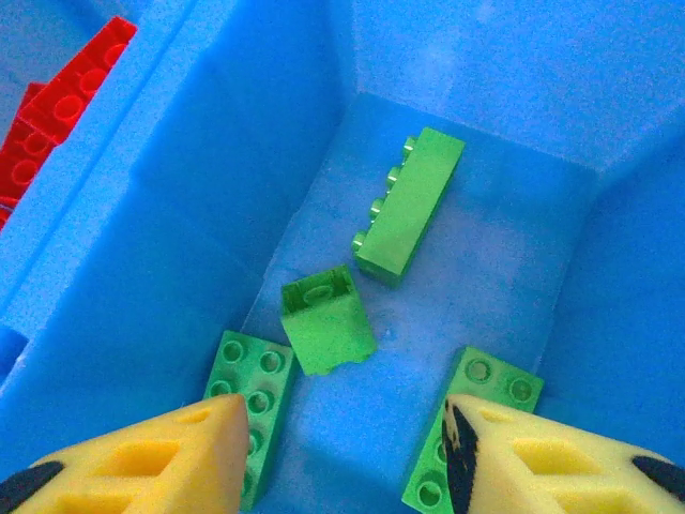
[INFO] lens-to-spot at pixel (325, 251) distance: 201 millimetres
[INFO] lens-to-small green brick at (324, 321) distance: 165 millimetres
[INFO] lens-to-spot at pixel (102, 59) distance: 187 millimetres
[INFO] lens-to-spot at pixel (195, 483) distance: 63 millimetres
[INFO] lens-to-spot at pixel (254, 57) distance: 126 millimetres
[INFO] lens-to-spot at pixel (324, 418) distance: 182 millimetres
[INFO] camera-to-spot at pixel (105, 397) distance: 121 millimetres
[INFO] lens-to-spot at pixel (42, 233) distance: 94 millimetres
